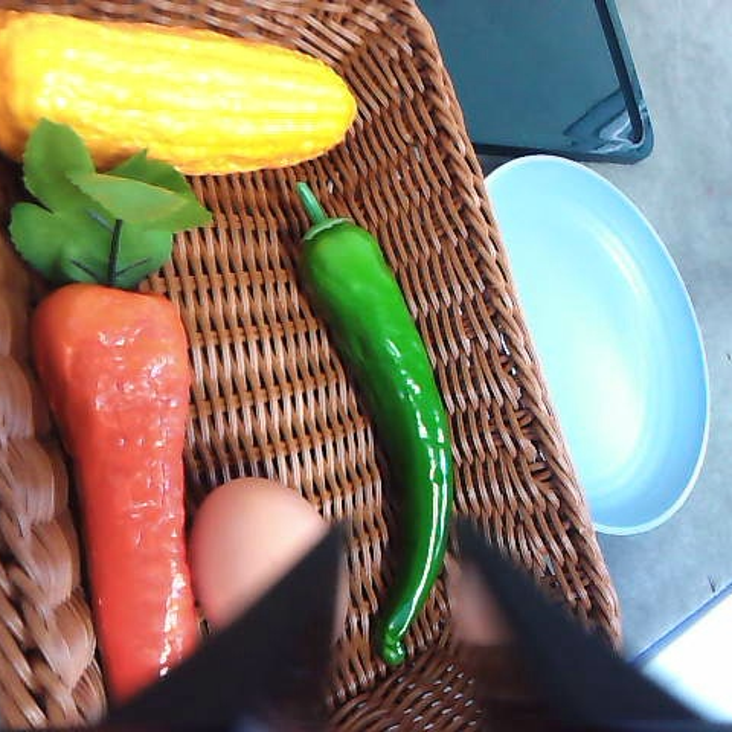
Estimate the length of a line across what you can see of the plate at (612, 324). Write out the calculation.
Physical size ≈ 20.1 cm
Edge pixels: (558, 157), (673, 512)
Apparent size = √((673 − 558)² + (512 − 157)²) = 373 px
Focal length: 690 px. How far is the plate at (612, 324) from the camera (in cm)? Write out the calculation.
Distance from the camera = focal length × physical size ÷ apparent size = 690 × 20.1 ÷ 373 = 37.2 cm
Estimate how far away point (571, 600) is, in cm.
27.3
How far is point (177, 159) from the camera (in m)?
0.224
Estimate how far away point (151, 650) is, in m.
0.193
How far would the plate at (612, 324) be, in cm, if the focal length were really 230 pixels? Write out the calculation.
Distance from the camera = focal length × physical size ÷ apparent size = 230 × 20.1 ÷ 373 = 12.4 cm
